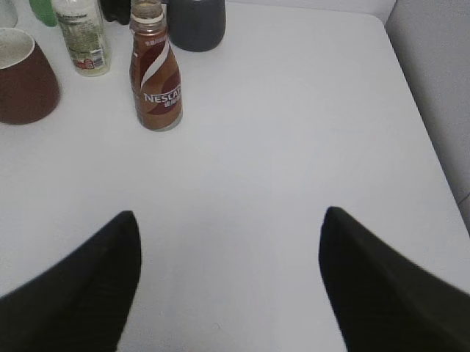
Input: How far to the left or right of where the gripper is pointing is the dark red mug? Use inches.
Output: 8.5 inches left
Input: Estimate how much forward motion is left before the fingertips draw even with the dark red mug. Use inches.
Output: 11.9 inches
